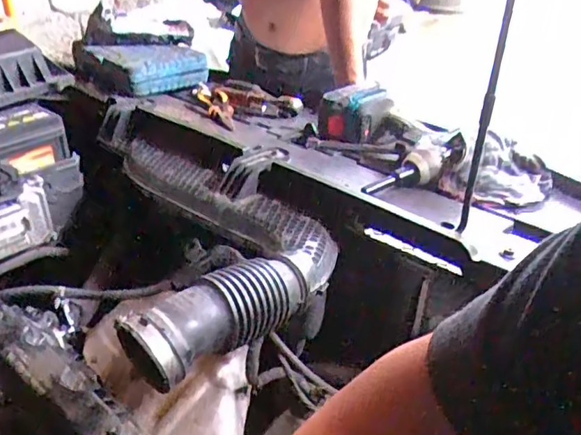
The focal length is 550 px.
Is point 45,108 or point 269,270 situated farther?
point 45,108

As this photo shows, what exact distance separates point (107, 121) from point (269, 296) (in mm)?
547

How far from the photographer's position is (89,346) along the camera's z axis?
65.3 centimetres

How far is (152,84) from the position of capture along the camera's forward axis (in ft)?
3.22

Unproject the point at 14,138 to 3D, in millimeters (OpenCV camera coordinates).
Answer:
(-413, -118, 817)

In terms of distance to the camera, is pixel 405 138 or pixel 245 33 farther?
pixel 245 33

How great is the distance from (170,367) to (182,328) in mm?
32

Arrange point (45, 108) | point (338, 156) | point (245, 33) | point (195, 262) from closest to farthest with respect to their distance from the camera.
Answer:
point (195, 262)
point (338, 156)
point (45, 108)
point (245, 33)

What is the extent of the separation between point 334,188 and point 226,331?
267mm

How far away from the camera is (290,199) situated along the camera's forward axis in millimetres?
723

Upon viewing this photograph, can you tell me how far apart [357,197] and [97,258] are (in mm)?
492

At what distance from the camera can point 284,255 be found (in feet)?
1.82

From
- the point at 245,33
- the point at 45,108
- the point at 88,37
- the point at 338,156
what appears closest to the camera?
the point at 338,156

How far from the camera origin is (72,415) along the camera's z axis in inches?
19.28

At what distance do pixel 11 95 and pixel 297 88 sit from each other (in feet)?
2.27

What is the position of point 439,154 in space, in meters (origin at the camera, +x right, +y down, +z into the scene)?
(0.191, -0.080, 0.701)

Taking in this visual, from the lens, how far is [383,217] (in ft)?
2.10

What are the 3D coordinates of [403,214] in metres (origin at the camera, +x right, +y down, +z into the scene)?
(0.127, -0.003, 0.614)

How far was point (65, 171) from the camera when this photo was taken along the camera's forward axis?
2.856 feet

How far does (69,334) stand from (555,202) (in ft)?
2.07

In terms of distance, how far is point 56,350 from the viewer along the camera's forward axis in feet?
1.85

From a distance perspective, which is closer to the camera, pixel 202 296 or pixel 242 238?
pixel 202 296

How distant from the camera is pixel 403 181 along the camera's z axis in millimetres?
705
